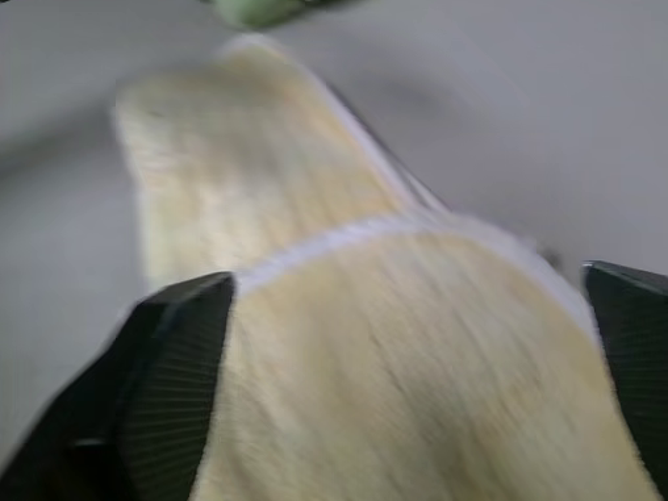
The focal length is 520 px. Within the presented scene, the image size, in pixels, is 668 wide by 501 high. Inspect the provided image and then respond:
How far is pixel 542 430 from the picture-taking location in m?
0.140

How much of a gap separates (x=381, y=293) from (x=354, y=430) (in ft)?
0.156

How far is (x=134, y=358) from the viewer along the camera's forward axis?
6.7cm

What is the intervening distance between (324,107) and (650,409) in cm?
22.6

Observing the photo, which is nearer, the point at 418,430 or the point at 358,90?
the point at 418,430

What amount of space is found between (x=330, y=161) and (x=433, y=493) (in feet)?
0.493

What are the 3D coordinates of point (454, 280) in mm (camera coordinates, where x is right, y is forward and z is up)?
(42, 179, -11)

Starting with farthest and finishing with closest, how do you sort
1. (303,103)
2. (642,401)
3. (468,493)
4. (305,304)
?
(303,103), (305,304), (468,493), (642,401)

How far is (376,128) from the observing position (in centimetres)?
26.2

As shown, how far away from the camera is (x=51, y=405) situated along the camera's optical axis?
6.3cm

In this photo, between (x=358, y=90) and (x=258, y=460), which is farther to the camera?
(x=358, y=90)

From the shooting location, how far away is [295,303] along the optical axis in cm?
18.3

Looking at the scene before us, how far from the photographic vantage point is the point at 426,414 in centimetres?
14.9

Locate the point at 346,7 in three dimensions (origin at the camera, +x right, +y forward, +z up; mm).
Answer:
(9, 370, 174)

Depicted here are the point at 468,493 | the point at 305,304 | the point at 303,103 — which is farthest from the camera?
the point at 303,103

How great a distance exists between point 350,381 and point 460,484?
0.145 feet

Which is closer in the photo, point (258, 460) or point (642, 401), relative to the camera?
point (642, 401)

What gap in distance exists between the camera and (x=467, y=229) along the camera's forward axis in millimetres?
196

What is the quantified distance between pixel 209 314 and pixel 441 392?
88mm

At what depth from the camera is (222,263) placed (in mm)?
208

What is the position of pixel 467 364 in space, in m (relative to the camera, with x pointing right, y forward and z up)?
(0.041, 0.157, -0.035)

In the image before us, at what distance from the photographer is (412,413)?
150mm

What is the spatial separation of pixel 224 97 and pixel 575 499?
0.252 metres
